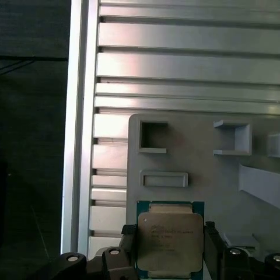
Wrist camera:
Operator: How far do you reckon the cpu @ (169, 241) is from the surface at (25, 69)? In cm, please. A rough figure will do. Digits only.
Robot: 129
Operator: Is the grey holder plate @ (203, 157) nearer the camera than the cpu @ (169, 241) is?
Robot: No
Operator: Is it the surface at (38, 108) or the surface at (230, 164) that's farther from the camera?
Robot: surface at (38, 108)
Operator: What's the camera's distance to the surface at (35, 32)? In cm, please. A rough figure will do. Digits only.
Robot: 122
